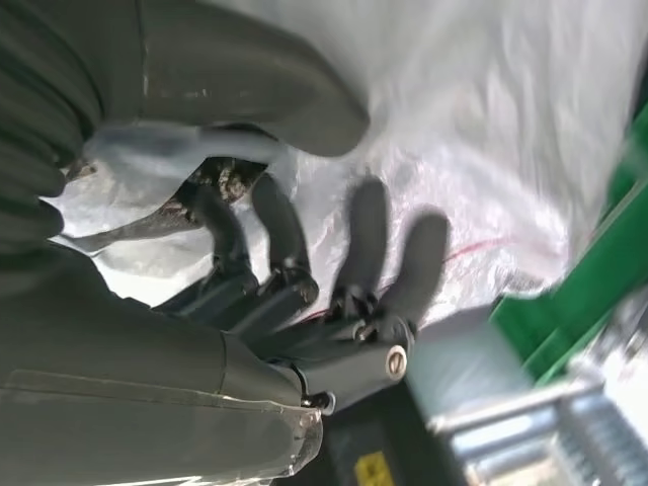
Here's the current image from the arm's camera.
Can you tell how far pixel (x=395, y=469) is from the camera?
I'd estimate 12.4 inches.

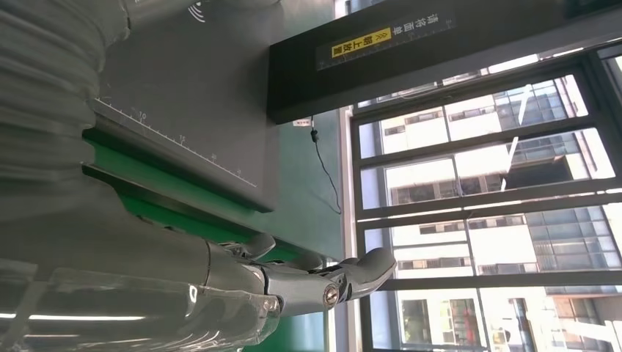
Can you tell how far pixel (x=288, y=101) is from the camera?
I'd estimate 17.8 inches.

